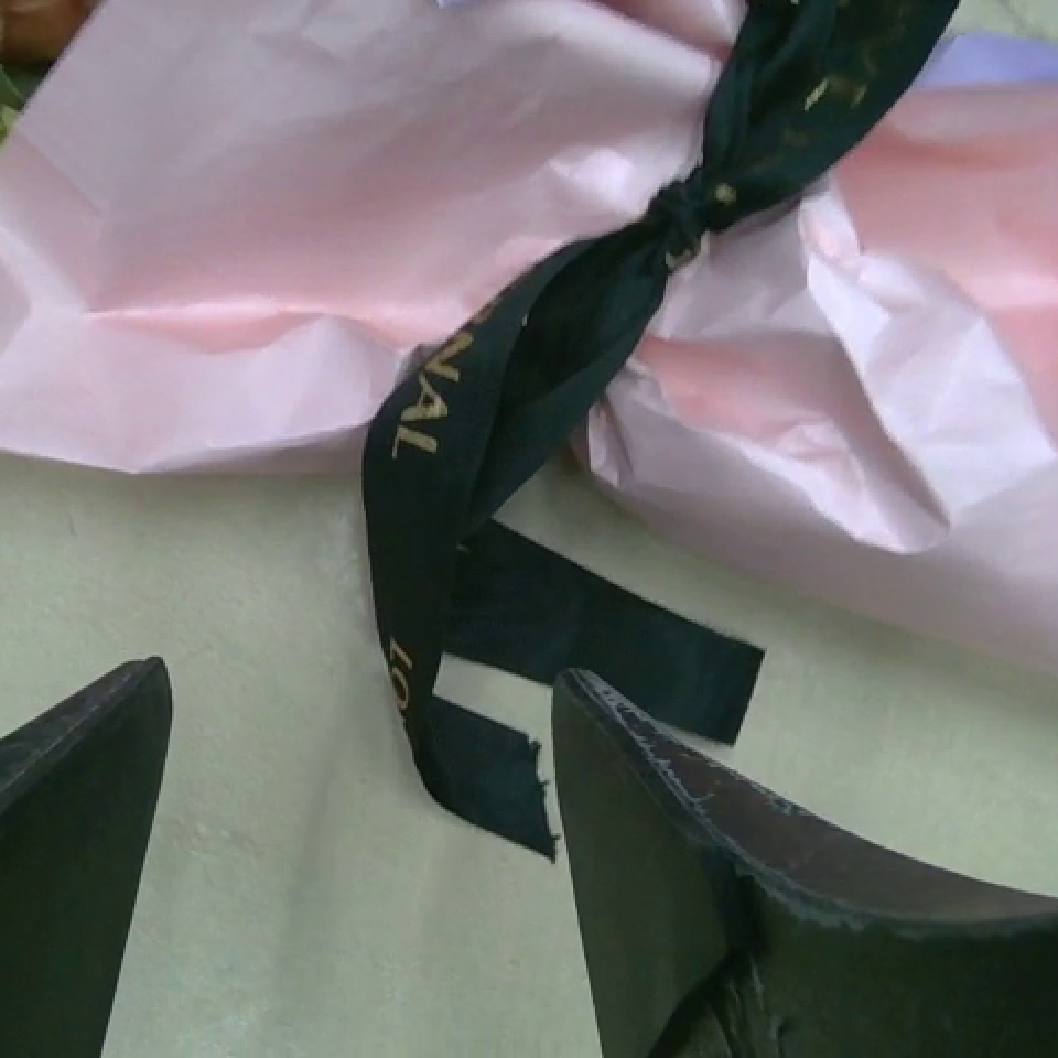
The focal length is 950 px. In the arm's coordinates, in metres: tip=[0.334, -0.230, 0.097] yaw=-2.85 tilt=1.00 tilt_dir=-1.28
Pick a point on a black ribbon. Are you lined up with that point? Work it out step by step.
Black ribbon: pixel (488, 600)
Where the gripper would land if lowered straight down: (372, 688)
Gap right in the image: about 0.028 m
Gap up in the image: about 0.021 m
Image right, in the arm's axes = (cos(yaw), sin(yaw)) = (cos(-2.85), sin(-2.85)) = (-0.958, -0.287)
Image up, in the arm's axes = (-sin(yaw), cos(yaw)) = (0.287, -0.958)
Move = gap right * image right + gap up * image up = 0.028 * (-0.958, -0.287) + 0.021 * (0.287, -0.958) = (-0.021, -0.028) m
Target = tip + move = (0.334, -0.230) + (-0.021, -0.028) = (0.313, -0.258) m
Length of the move = sqrt((-0.021)^2 + (-0.028)^2) = 0.035 m
Lined up (within 0.02 m)? 0.035 >= 0.02, so no
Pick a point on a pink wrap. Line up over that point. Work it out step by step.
Pink wrap: pixel (962, 413)
Where the gripper would land if lowered straight down: (372, 688)
Gap right in the image: about 0.102 m
Gap up in the image: about 0.047 m
Image right, in the arm's axes = (cos(yaw), sin(yaw)) = (cos(-2.85), sin(-2.85)) = (-0.958, -0.287)
Image up, in the arm's axes = (-sin(yaw), cos(yaw)) = (0.287, -0.958)
Move = gap right * image right + gap up * image up = 0.102 * (-0.958, -0.287) + 0.047 * (0.287, -0.958) = (-0.084, -0.074) m
Target = tip + move = (0.334, -0.230) + (-0.084, -0.074) = (0.250, -0.304) m
Length of the move = sqrt((-0.084)^2 + (-0.074)^2) = 0.112 m
Already lined up (within 0.02 m)? 0.112 >= 0.02, so no
